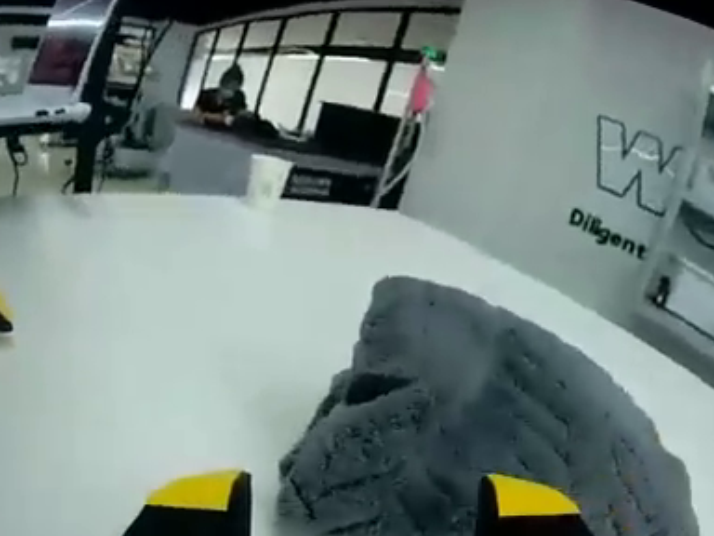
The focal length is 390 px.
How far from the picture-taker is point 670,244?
176.2 centimetres

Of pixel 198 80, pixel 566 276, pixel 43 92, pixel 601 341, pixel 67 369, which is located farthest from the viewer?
pixel 198 80

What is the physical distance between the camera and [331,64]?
403.2cm

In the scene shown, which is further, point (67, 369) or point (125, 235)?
point (125, 235)

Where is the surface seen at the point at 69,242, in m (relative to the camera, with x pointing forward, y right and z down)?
(0.327, -0.295, -0.032)

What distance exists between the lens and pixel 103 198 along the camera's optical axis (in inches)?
18.97

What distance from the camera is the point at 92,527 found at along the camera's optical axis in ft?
0.344

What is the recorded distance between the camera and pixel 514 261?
94.64 inches

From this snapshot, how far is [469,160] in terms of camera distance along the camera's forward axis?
247.1 cm

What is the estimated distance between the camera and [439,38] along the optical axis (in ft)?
10.389

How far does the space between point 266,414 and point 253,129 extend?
2.586 m

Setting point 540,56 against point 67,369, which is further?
point 540,56

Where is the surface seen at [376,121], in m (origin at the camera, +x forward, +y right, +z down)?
(3.322, 0.174, -1.295)

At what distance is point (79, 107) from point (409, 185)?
250.9 cm

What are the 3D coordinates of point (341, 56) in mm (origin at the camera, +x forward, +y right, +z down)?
(3942, -166, -2360)

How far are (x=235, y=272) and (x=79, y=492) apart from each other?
0.278 metres

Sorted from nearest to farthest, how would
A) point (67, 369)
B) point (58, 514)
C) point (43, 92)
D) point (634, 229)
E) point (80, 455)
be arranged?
1. point (58, 514)
2. point (80, 455)
3. point (67, 369)
4. point (43, 92)
5. point (634, 229)

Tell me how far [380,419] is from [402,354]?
0.027 m

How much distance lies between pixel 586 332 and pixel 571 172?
1.963 metres

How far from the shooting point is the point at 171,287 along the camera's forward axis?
312mm

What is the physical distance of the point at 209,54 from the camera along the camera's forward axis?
5.371m

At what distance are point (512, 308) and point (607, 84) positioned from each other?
2.260 meters

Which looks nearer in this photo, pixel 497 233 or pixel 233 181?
pixel 233 181
